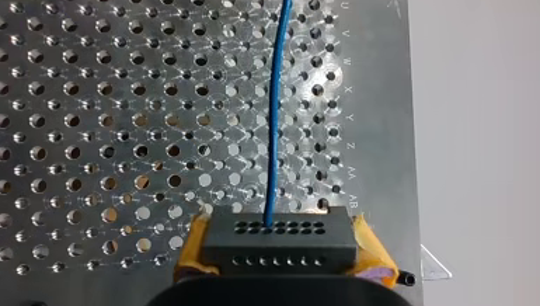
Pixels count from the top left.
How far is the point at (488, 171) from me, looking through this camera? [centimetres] Roughly 34.7 centimetres.
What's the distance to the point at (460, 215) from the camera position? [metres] 0.339 metres or so.
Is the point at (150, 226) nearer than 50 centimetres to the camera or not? yes
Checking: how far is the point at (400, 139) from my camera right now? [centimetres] Around 30.5 centimetres.
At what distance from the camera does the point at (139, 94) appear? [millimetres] The camera is 279 millimetres from the point at (139, 94).
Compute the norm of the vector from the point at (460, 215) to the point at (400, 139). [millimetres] Around 91 millimetres.
